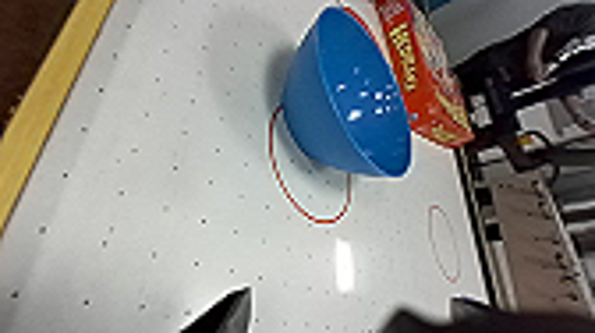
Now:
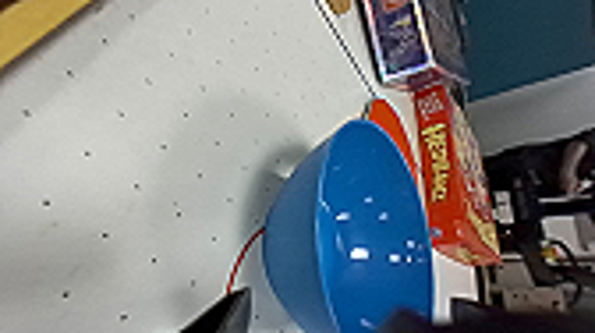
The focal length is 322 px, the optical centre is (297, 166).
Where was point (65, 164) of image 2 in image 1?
[156, 57]
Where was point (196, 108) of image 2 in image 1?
[216, 19]
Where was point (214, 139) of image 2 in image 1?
[233, 42]
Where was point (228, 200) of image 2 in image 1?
[253, 84]
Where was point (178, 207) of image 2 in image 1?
[225, 87]
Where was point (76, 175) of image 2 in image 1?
[163, 64]
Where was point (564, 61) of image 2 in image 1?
out of view
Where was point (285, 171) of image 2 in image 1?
[286, 66]
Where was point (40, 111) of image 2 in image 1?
[132, 24]
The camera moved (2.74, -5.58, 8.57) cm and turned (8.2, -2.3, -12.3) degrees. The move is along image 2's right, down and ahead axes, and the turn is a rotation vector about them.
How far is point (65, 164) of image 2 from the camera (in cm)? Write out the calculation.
Match in image 1: (156, 57)
Lens distortion: small
Without the rotation = (156, 57) rotated by (-8.2, 2.3, 12.3) degrees = (197, 83)
Parallax in x = 197 − 65 = 132 px
Pixels from centre = 197 − 297 = -100 px
Depth = (focal length × move right − pixels from centre × move ahead) / parallax = (322 × 2.74 − (-100) × 8.57) / 132 = (882.28 − (-857)) / 132 = 1739.28 / 132 = 13.2 cm
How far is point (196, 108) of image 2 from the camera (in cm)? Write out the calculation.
Match in image 1: (216, 19)
Lens distortion: small
Without the rotation = (216, 19) rotated by (-8.2, 2.3, 12.3) degrees = (260, 61)
Parallax in x = 260 − 196 = 64 px
Pixels from centre = 260 − 297 = -37 px
Depth = (focal length × move right − pixels from centre × move ahead) / parallax = (322 × 2.74 − (-37) × 8.57) / 64 = (882.28 − (-317.09)) / 64 = 1199.37 / 64 = 18.7 cm
